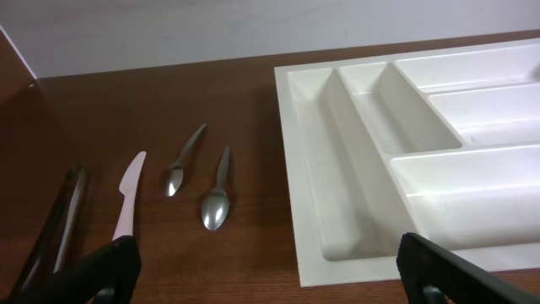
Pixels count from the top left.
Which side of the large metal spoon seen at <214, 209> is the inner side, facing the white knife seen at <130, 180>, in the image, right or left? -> Left.
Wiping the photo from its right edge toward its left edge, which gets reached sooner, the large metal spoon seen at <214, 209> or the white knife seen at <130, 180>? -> The large metal spoon.
